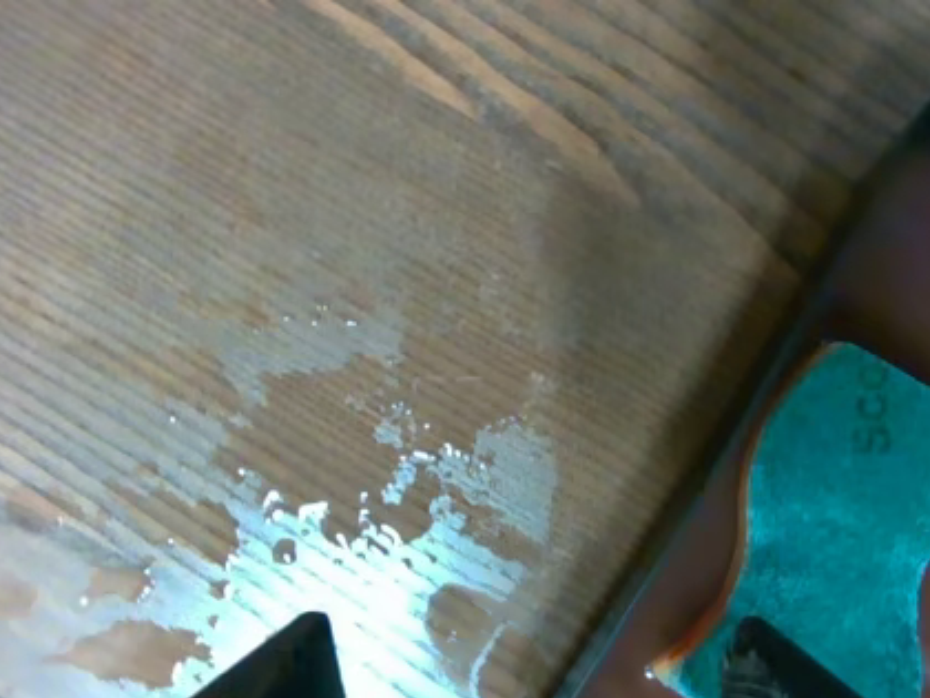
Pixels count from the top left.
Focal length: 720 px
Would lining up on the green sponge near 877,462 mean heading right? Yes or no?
yes
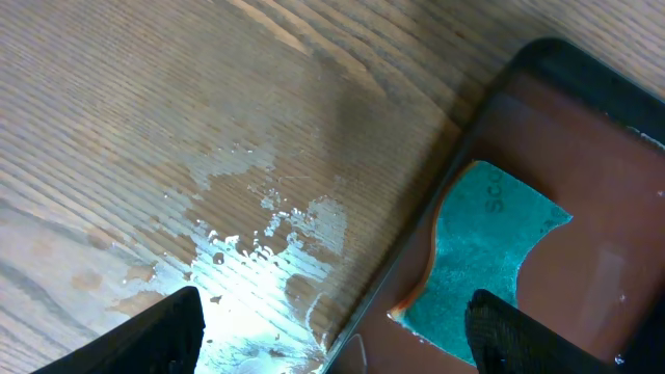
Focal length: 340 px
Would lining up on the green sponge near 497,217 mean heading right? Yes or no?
yes
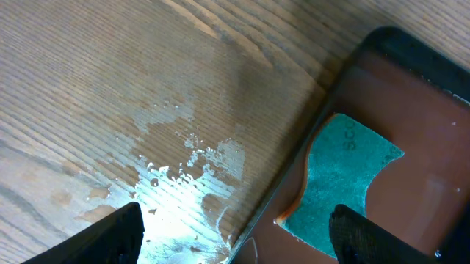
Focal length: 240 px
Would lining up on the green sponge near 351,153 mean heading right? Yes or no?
yes
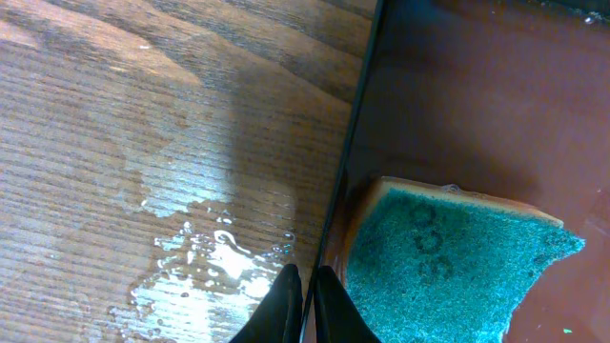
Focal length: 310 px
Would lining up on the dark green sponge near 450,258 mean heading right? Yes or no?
yes
